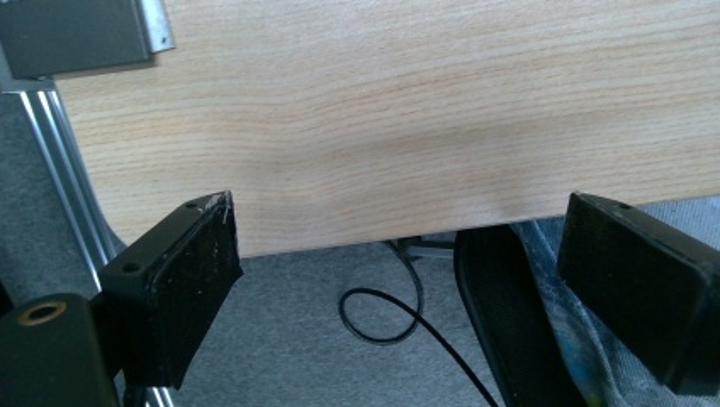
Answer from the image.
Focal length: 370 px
depth reading for the surface at (376,161)	0.112 m
the surface at (199,68) camera range	0.109 m
viewer distance to the surface at (270,219)	0.121 m
